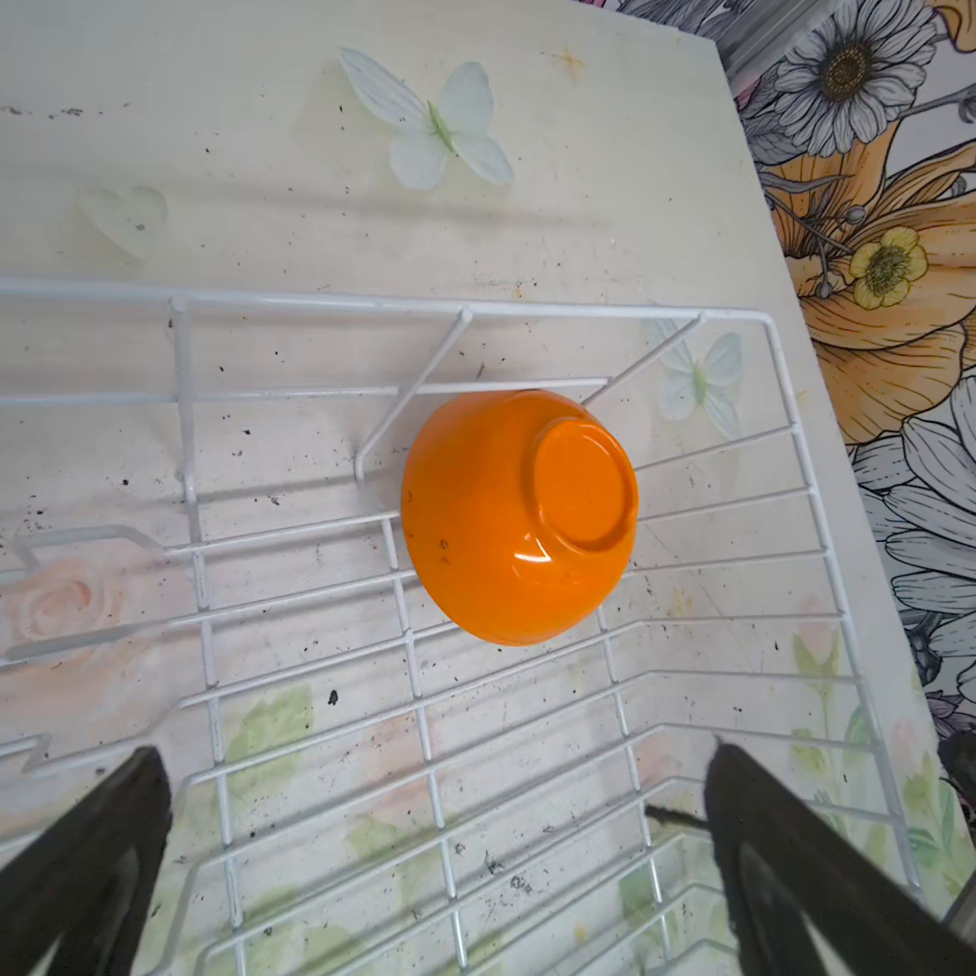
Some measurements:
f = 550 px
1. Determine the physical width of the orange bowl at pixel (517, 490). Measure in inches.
3.9in
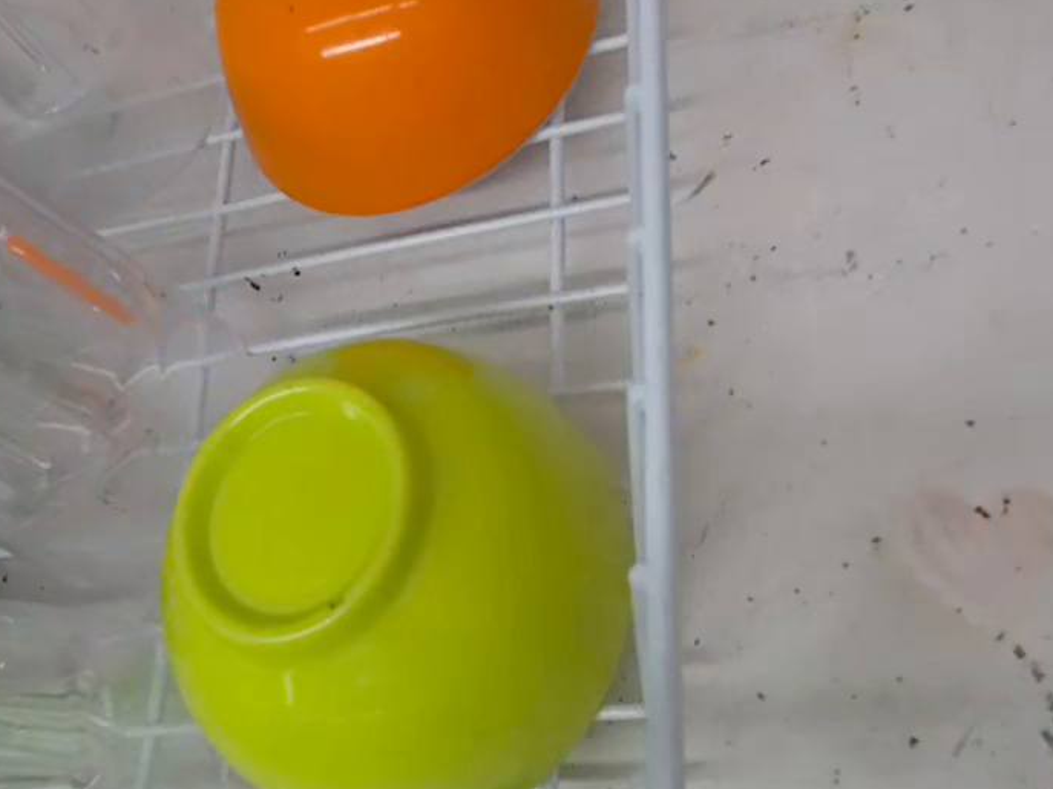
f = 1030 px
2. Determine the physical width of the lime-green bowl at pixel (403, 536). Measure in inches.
3.5in
